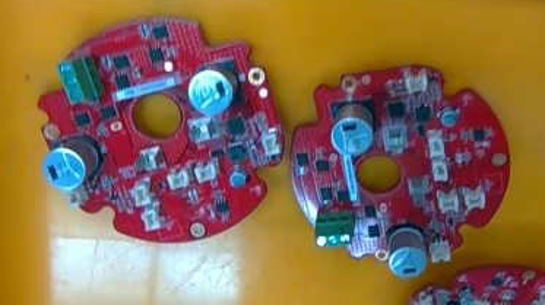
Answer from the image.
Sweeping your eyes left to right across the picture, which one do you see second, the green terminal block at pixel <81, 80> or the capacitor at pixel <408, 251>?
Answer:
the capacitor
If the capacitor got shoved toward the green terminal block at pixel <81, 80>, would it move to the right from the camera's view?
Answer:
no
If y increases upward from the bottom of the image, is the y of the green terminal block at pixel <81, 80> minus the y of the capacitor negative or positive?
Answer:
positive
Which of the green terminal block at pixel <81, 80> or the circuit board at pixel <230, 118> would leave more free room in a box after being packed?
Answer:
the green terminal block
